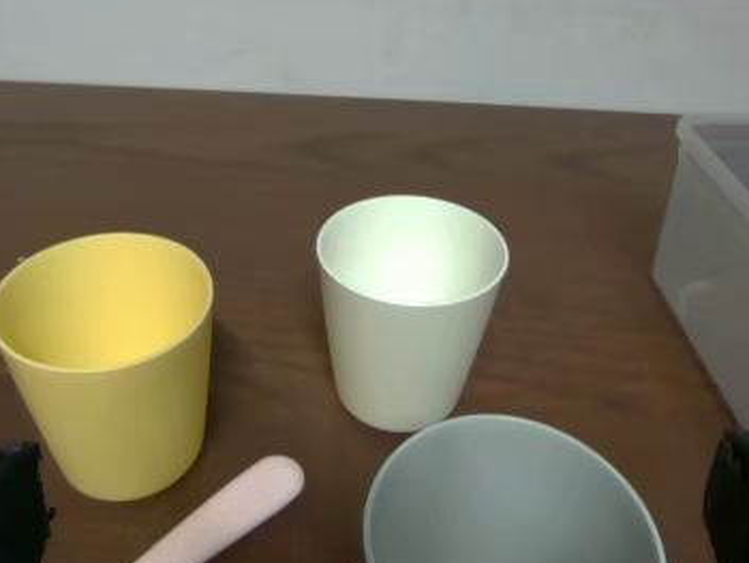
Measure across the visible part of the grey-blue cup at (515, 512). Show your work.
Physical size ~ 7.4 cm
Opposite edges: (364, 512), (647, 512)
Apparent size = 647 - 364 = 283 px
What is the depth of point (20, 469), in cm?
8.9
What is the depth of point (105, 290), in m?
0.282
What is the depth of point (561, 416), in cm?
32.0
